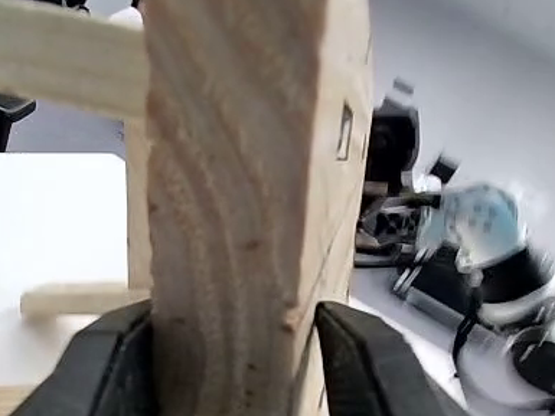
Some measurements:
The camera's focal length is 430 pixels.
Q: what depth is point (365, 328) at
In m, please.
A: 0.076m
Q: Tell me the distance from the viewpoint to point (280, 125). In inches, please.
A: 2.9in
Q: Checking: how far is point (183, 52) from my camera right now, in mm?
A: 75mm
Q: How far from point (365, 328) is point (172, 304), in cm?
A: 3.5cm
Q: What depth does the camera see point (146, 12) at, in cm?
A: 7.5cm
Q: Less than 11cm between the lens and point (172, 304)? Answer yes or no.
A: yes
